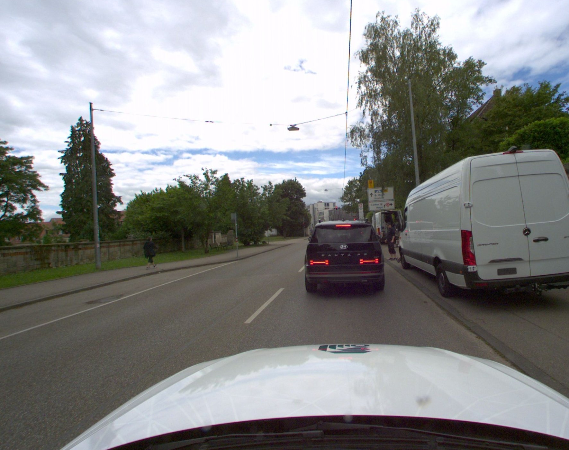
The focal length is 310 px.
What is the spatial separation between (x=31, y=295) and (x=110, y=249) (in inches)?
510

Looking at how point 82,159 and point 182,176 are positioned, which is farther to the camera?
point 82,159

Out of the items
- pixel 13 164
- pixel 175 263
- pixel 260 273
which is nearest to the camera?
pixel 260 273

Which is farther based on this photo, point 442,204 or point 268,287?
point 268,287

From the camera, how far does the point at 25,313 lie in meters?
8.85

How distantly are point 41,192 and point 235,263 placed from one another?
42.2 metres

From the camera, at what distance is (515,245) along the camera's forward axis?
14.4 ft

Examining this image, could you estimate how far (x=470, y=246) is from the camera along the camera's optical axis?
14.6 feet

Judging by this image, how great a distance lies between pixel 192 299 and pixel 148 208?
26469mm

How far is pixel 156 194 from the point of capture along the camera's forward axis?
34017mm

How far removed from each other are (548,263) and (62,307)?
10952 mm

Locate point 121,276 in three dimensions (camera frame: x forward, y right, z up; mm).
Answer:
(14524, -6595, -2133)

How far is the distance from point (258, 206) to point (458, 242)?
3143cm

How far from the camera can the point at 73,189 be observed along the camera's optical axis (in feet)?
167

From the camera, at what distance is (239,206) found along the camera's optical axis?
112ft

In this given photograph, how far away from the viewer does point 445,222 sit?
551 centimetres

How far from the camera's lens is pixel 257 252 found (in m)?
25.0

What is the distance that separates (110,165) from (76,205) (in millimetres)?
7628

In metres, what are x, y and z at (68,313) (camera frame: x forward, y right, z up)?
(8.31, -4.89, -2.03)

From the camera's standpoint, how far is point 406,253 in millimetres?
9304

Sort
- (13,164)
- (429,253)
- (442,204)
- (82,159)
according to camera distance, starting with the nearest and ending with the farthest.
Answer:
(442,204) → (429,253) → (13,164) → (82,159)

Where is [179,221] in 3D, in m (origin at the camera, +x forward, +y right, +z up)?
(28.43, -8.46, 0.25)

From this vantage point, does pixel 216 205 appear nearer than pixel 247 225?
Yes
